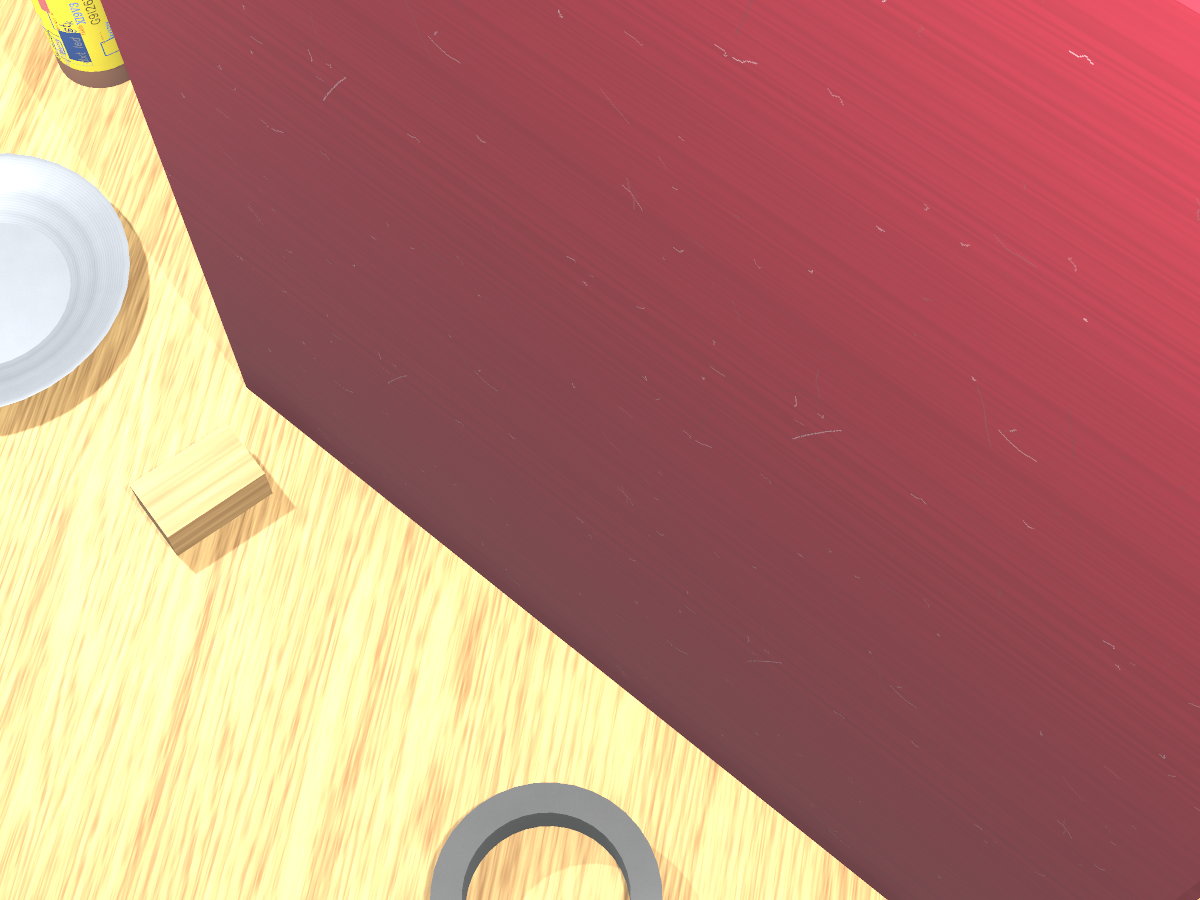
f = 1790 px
Q1. Camera distance of pixel (28, 762)?
A1. approx. 85.7 centimeters

Q2. Camera distance of pixel (1187, 797)?
A2. approx. 53.5 centimeters

Q3. Camera distance of the block at (201, 489)?
A3. approx. 89.5 centimeters

Q4. Camera distance of pixel (865, 659)?
A4. approx. 63.1 centimeters

Q5. Camera distance of pixel (779, 279)?
A5. approx. 47.7 centimeters

Q6. Camera distance of pixel (504, 587)?
A6. approx. 88.6 centimeters

Q7. Range to pixel (294, 434)?
A7. approx. 93.5 centimeters

Q8. What's the spatial distance between pixel (294, 434) and pixel (28, 762)?
A8. approx. 20.9 centimeters

